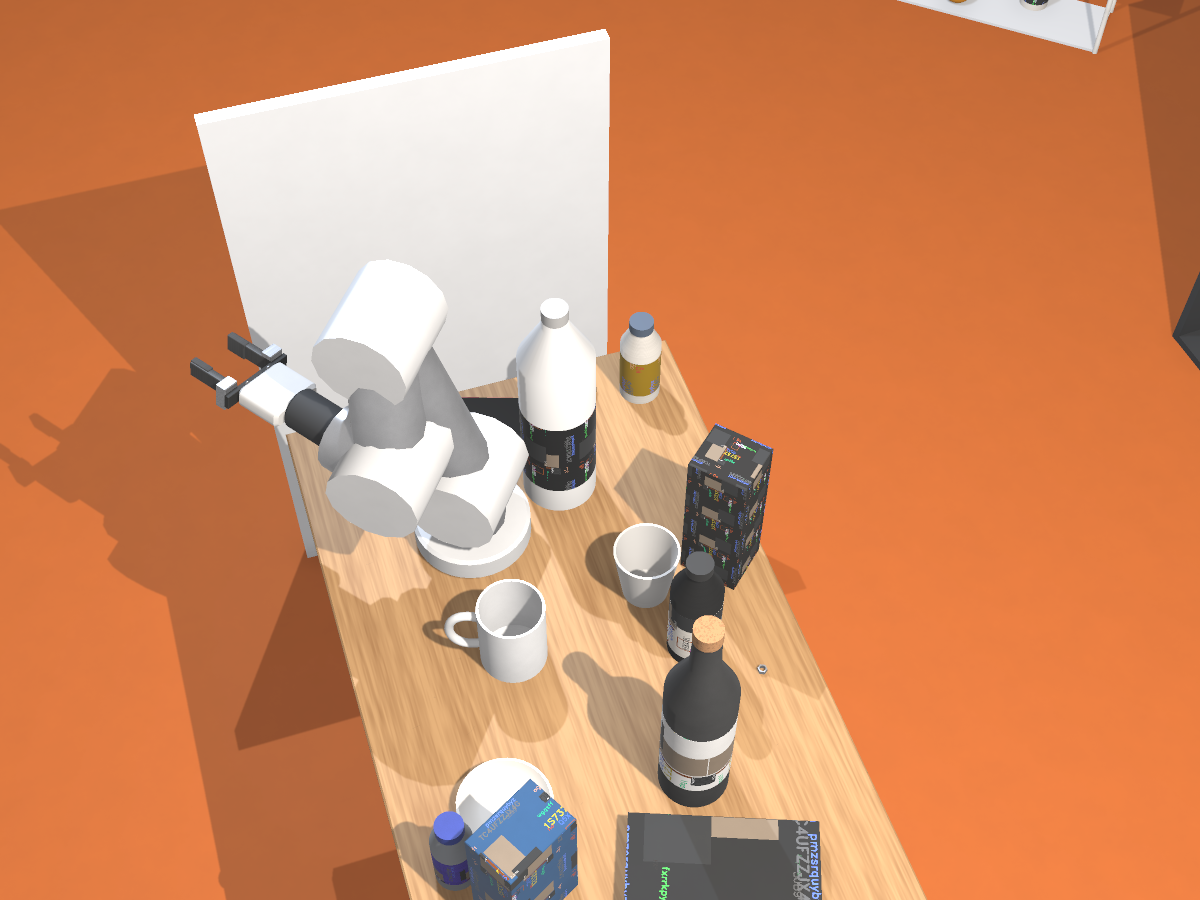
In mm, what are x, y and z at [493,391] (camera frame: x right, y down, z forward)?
(-135, -74, 2048)

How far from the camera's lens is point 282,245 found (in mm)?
2124

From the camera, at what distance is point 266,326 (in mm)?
2231

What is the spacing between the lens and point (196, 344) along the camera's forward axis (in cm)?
296.1

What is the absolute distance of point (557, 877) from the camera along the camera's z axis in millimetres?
1586

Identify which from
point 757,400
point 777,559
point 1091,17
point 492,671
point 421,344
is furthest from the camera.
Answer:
point 1091,17

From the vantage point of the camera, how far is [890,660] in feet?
8.415

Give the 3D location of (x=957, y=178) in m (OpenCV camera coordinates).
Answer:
(0.714, -0.542, 3.230)

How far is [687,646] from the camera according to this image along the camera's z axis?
5.827ft

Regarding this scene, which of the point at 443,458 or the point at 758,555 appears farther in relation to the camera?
the point at 758,555

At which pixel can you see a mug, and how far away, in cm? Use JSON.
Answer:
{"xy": [507, 618], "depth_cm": 182.3}

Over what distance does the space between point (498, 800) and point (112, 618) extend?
1133mm

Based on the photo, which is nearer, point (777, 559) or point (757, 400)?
point (777, 559)

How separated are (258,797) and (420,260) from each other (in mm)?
847

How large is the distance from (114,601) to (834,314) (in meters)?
1.377

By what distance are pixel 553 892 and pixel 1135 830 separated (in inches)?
45.56

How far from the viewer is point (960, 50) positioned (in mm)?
3469

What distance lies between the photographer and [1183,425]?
2853mm
